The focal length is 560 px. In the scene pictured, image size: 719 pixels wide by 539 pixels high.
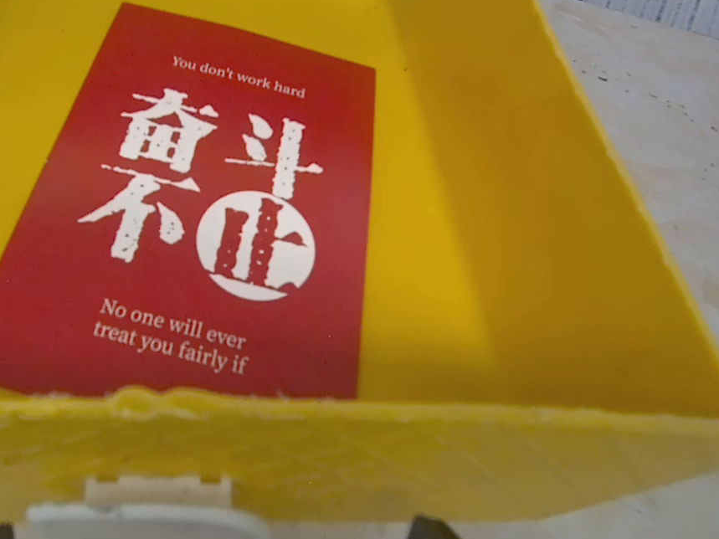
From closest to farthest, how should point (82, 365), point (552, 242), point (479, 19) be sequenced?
point (82, 365), point (552, 242), point (479, 19)

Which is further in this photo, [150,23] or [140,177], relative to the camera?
[150,23]

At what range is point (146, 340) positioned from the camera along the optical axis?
13.1 centimetres

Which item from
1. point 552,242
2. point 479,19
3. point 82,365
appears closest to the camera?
point 82,365

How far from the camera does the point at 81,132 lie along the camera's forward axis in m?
0.153

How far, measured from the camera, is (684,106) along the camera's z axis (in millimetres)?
424

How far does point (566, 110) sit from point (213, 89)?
102 millimetres

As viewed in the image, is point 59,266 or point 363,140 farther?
point 363,140

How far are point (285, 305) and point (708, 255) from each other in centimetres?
26.2

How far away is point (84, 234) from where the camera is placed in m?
0.138

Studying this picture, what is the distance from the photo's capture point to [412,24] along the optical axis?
20.6 centimetres

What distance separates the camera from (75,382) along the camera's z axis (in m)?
0.121

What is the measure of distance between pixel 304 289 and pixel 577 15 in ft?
1.356

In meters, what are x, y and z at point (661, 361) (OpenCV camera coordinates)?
(0.049, 0.014, 0.115)

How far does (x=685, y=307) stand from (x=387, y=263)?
0.072m

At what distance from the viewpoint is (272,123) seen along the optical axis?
0.177m

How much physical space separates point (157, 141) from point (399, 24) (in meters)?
0.105

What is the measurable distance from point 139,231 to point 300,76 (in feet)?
0.267

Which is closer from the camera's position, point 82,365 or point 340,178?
point 82,365

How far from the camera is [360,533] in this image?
0.192 meters

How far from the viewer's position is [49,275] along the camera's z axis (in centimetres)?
13.0

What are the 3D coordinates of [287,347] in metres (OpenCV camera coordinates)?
(-0.019, 0.018, 0.143)

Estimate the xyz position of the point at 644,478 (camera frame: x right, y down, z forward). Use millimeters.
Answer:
(42, 29, 105)
